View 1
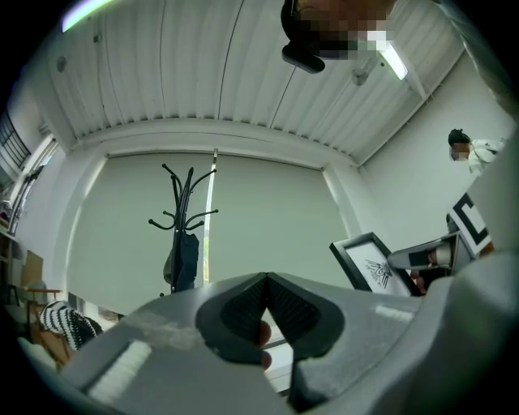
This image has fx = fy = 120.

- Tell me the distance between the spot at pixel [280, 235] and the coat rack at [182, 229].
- roughly 0.887m
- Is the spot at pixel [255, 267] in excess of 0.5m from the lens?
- yes
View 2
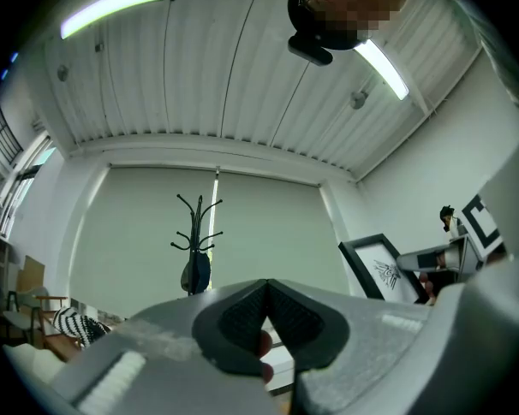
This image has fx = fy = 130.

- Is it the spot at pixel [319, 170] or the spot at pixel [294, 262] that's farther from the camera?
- the spot at pixel [319, 170]
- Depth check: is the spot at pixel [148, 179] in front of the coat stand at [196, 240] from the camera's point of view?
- no
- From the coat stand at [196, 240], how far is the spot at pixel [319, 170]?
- roughly 2.050m
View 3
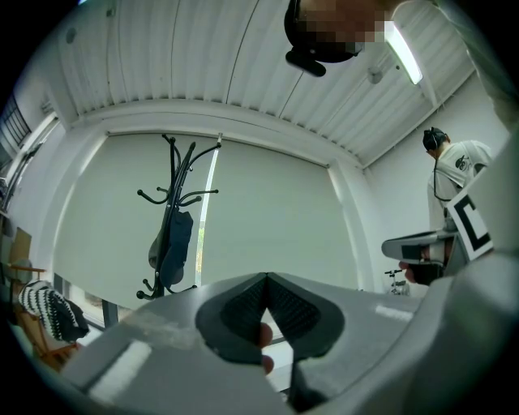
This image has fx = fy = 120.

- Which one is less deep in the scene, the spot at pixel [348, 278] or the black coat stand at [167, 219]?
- the black coat stand at [167, 219]
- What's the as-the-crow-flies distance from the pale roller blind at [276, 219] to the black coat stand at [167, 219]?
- roughly 0.892m
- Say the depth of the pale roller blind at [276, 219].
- roughly 1.131m
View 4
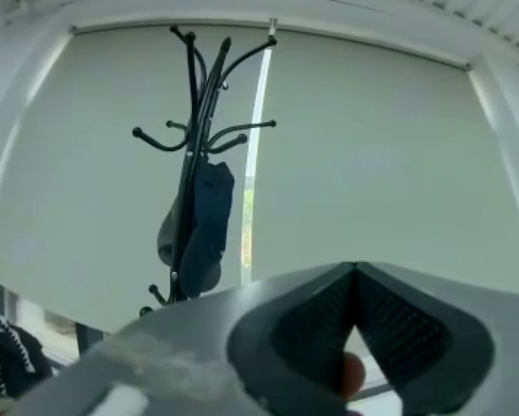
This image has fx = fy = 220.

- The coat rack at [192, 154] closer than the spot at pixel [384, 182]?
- yes
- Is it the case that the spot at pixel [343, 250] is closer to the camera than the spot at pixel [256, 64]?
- yes
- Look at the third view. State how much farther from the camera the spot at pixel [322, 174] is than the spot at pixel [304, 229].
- roughly 0.542m
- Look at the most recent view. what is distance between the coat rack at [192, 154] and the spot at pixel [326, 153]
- roughly 0.702m
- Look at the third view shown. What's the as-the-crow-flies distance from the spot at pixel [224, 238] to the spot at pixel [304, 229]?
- roughly 0.787m
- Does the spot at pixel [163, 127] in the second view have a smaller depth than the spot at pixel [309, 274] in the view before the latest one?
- no
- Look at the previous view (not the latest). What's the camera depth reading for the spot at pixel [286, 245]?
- roughly 1.058m
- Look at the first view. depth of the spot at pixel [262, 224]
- roughly 1.177m
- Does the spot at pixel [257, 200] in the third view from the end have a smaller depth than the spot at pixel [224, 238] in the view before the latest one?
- no
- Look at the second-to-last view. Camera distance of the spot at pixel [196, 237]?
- roughly 0.846m
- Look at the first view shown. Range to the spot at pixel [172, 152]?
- roughly 1.281m
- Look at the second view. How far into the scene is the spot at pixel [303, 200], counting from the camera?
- roughly 1.902m
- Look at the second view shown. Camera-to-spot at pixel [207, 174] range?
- roughly 1.649m
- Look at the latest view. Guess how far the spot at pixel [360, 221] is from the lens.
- roughly 0.927m
